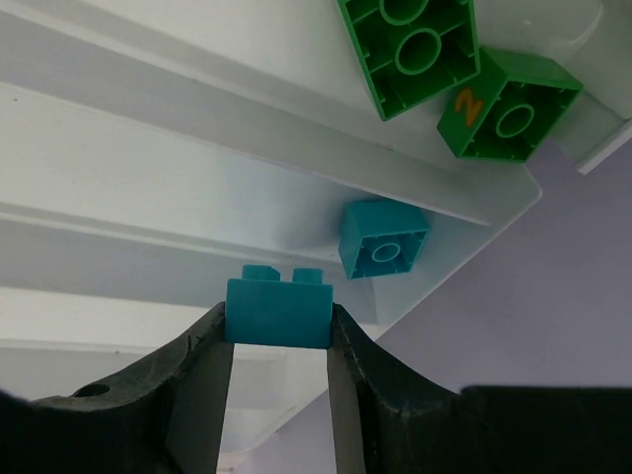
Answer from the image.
(1) From fingertips to the teal-blue lego near column 270, row 311, what's the distance? No need to be exact.
Solution: Around 26 millimeters
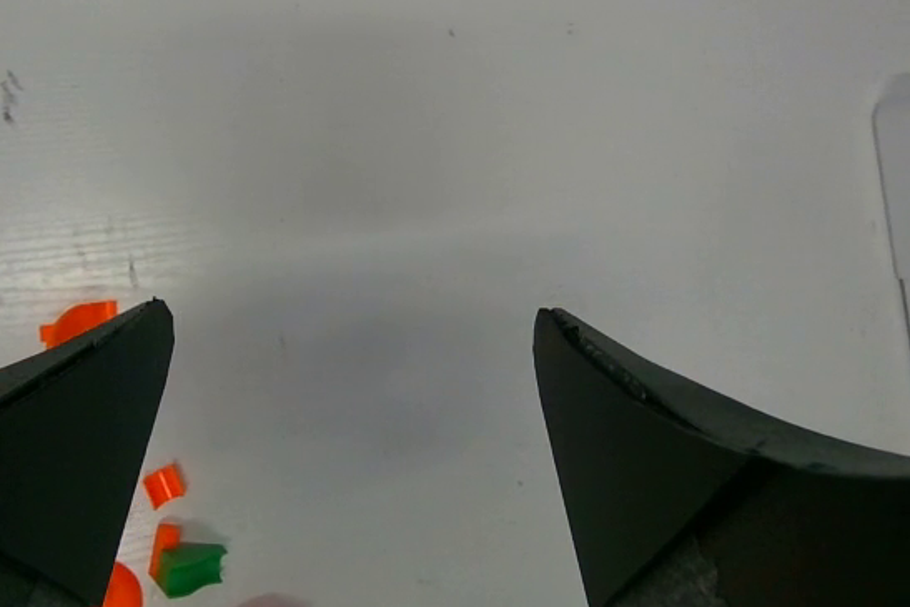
(2) From fingertips to the lime green lego near column 188, row 567, what's the distance? No need to be exact.
Solution: Around 227 millimeters
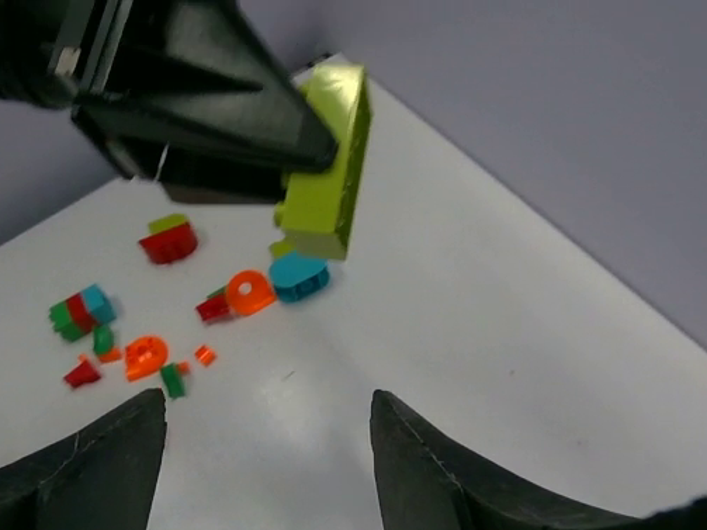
(3) From fingertips to the lime green lego near column 316, row 214, what's the distance? No need to be exact.
Solution: Around 74 millimeters
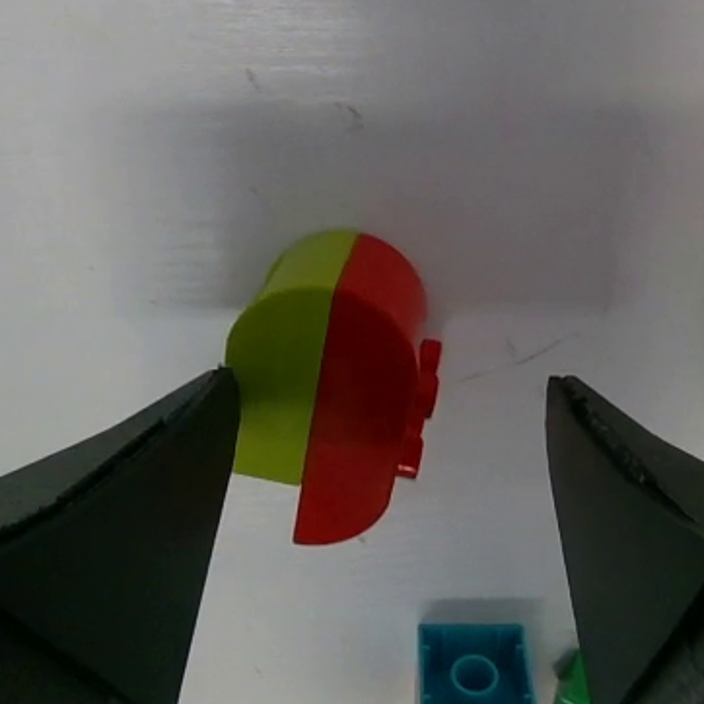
(4) From fingertips to the teal-blue lego near column 475, row 691, what's the distance? No need to be exact.
Solution: Around 104 millimeters
